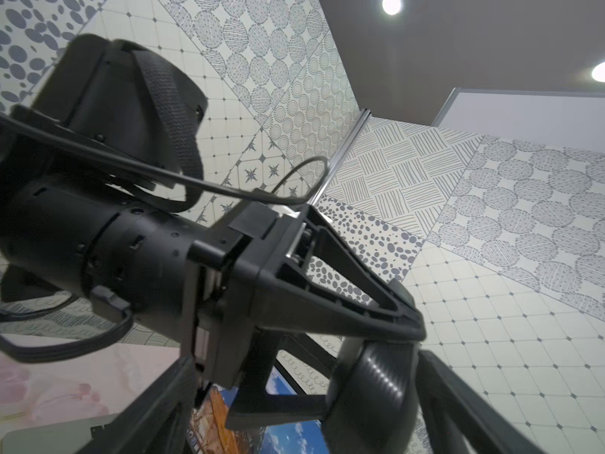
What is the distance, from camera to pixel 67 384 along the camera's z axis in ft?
1.404

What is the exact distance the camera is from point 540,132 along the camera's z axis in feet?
2.377

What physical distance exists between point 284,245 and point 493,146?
823 mm

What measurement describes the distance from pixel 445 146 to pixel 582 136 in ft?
1.060

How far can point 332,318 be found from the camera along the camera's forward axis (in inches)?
3.76

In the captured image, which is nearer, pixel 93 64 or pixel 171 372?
pixel 171 372

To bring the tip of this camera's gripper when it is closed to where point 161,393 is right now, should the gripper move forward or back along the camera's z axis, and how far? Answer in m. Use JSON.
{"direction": "back", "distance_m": 0.021}

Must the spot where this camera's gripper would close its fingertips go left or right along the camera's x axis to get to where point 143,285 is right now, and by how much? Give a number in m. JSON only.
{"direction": "left", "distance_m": 0.069}

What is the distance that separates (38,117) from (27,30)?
441mm

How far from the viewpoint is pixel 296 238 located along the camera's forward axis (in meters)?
0.110

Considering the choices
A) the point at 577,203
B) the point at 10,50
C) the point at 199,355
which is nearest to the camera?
the point at 199,355

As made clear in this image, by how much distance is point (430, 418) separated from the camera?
8.7 centimetres

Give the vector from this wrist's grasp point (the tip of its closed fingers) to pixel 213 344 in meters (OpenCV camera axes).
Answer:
(-0.036, -0.006, 0.004)

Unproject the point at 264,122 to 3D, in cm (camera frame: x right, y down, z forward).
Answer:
(-10.3, -26.5, 68.6)

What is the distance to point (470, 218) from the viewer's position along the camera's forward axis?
25.63 inches

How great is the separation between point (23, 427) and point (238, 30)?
72.2 centimetres

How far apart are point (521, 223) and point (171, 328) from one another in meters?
0.747

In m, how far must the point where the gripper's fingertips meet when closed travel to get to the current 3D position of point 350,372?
0.022

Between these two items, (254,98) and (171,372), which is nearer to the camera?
(171,372)

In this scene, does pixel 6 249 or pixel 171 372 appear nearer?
pixel 171 372

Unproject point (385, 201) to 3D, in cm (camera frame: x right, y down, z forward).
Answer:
(26.1, -7.4, 79.2)

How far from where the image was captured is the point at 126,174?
12.7 centimetres

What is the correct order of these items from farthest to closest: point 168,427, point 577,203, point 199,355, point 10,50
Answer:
point 577,203
point 10,50
point 199,355
point 168,427

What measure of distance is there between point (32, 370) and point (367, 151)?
94.5 centimetres

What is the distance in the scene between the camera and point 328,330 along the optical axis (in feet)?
0.319

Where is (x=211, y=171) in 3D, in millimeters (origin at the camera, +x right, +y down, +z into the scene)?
(-228, -130, 637)

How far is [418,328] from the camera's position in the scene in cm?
11.4
